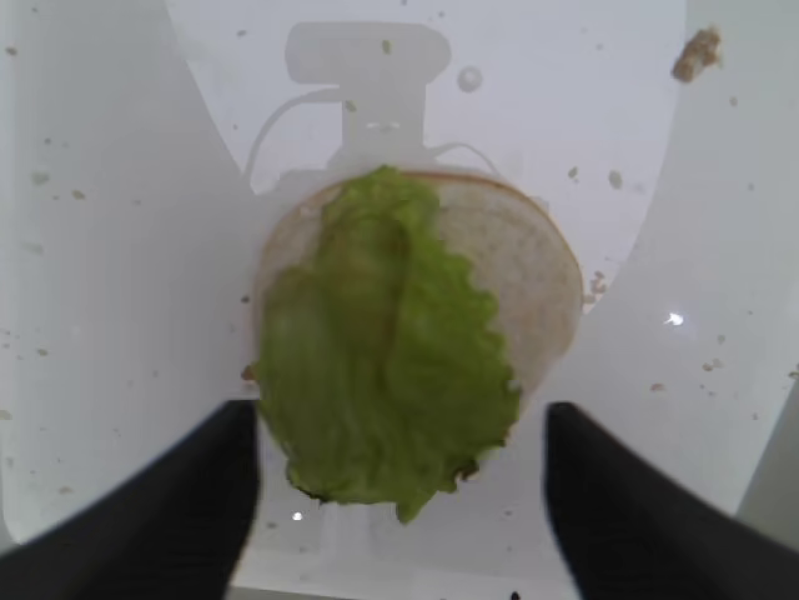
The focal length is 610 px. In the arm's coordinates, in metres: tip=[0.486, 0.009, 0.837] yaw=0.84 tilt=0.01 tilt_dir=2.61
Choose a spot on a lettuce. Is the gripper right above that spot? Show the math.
Lettuce: pixel (381, 363)
Where the gripper would land: (401, 416)
Gap right in the picture ≈ -0.004 m
Gap up in the picture ≈ 0.012 m
Picture right, in the arm's axes = (cos(yaw), sin(yaw)) = (cos(0.84), sin(0.84)) = (0.667, 0.745)
Picture up, in the arm's axes = (-sin(yaw), cos(yaw)) = (-0.745, 0.667)
Move = gap right × picture right + gap up × picture up = -0.004 × (0.667, 0.745) + 0.012 × (-0.745, 0.667) = (-0.012, 0.005) m
Goal = tip + move = (0.486, 0.009) + (-0.012, 0.005) = (0.474, 0.014) m
Distance to move = √((-0.012)² + 0.005²) = 0.013 m
Lined up (within 0.02 m)? 0.013 < 0.02, so yes
